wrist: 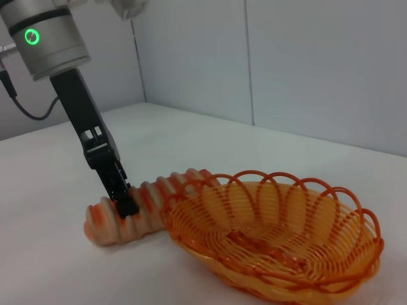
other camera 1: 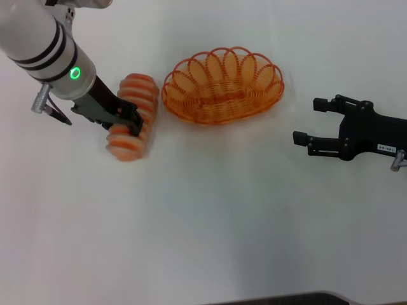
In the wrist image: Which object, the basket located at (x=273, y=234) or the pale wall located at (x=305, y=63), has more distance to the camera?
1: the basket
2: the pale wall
2
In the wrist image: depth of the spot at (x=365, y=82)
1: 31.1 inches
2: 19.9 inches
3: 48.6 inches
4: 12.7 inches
2
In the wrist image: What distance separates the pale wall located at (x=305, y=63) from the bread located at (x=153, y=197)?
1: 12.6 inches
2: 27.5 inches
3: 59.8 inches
1
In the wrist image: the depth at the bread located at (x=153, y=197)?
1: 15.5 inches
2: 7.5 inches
1
